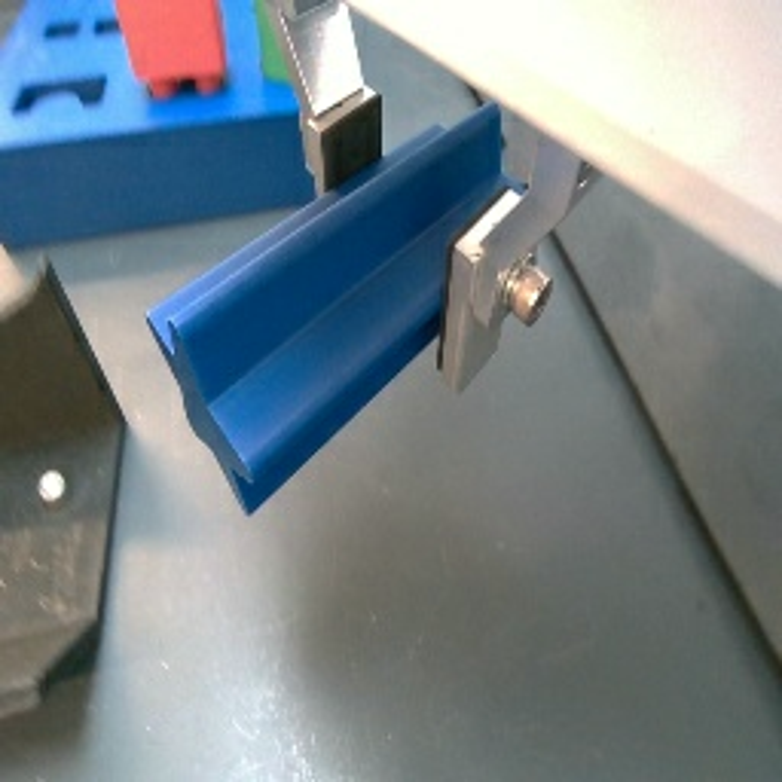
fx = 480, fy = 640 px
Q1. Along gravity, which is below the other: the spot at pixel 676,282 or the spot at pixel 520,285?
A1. the spot at pixel 676,282

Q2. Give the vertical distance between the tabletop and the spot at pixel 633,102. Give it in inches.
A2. 6 inches

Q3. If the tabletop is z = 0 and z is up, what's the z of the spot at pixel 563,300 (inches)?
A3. 0 inches

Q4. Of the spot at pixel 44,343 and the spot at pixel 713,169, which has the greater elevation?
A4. the spot at pixel 713,169

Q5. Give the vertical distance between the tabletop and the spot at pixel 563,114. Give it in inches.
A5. 6 inches

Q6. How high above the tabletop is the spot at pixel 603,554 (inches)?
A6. 0 inches

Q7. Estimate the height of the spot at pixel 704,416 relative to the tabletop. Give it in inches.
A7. 1 inch

